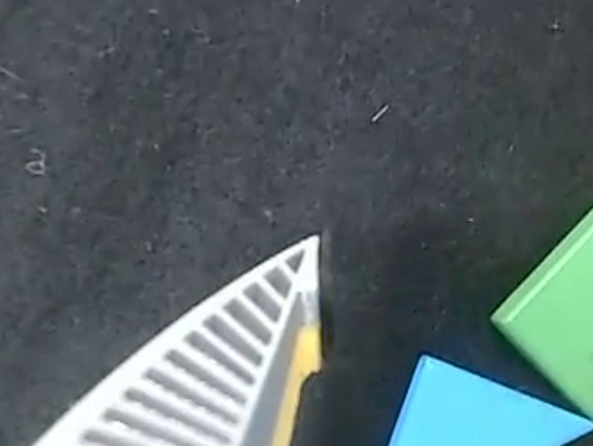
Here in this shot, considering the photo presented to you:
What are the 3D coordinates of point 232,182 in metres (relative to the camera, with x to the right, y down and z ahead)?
(-0.012, -0.008, 0.156)

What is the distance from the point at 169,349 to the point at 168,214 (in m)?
0.053

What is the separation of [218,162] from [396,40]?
0.137ft

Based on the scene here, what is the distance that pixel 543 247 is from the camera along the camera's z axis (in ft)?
0.520

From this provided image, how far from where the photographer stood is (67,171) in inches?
6.08

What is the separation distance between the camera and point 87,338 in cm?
15.5

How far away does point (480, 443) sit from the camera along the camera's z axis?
0.152 meters

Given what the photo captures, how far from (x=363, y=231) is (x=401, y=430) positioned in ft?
0.120

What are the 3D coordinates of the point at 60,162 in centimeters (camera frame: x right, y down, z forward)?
(-4.3, -1.1, 15.4)

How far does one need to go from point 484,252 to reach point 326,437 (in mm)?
46

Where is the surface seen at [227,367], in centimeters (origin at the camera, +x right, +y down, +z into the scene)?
(-0.8, 1.8, 10.4)

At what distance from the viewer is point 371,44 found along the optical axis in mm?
157

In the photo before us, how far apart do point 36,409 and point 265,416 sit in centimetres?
6.9

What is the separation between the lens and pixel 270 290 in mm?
118

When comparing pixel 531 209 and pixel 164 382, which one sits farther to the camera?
pixel 531 209

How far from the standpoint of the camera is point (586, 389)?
0.495ft

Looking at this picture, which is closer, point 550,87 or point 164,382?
point 164,382

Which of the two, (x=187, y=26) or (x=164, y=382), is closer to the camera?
(x=164, y=382)

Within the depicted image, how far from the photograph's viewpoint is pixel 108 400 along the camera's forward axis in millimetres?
98

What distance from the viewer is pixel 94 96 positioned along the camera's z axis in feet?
0.508
